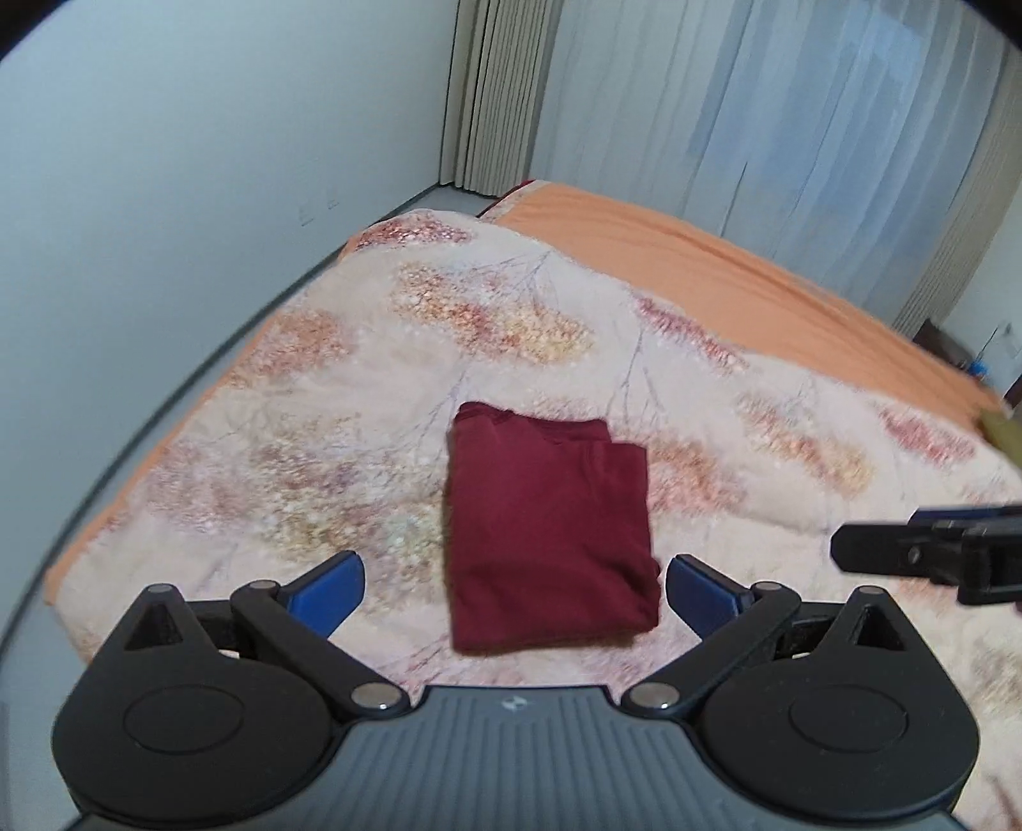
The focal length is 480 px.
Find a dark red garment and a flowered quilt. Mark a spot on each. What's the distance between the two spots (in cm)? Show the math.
Dark red garment: at (550, 531), depth ≈ 46.2 cm
Flowered quilt: at (320, 410), depth ≈ 53.3 cm
Gap in the image plane ≈ 29.2 cm
Depth gap = 53.3 − 46.2 = 7.1 cm
Distance = √(gap in the image plane² + depth gap²) = √(29.2² + 7.1²) = 30.1 cm
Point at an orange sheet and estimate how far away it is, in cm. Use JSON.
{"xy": [735, 275], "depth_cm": 119.4}
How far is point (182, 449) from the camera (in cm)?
46.8
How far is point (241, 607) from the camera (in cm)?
8.1
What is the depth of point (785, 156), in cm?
175.6
